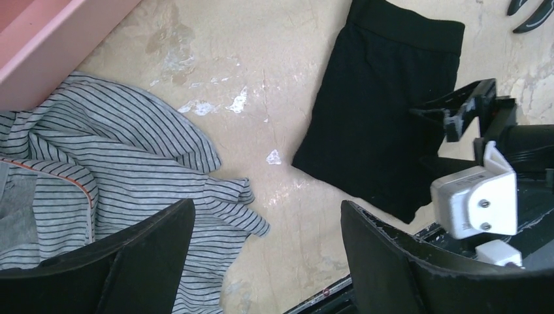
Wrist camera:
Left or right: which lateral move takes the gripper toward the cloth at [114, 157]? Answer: left
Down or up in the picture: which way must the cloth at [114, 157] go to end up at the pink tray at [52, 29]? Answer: up
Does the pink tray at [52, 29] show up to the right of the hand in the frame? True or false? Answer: false
